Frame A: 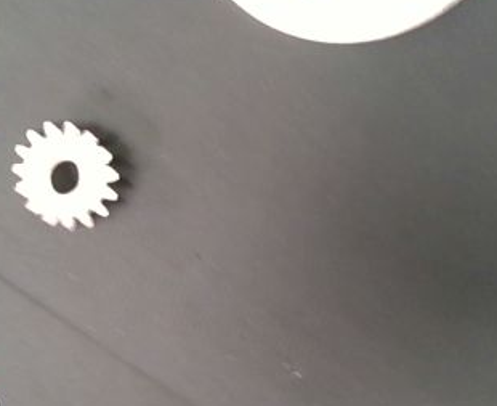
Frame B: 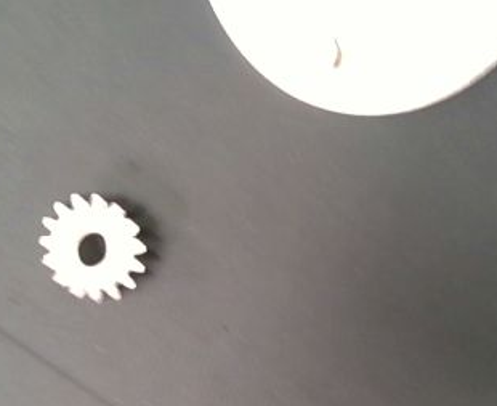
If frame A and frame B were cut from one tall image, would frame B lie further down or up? Up.
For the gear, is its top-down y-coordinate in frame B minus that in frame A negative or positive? Positive.
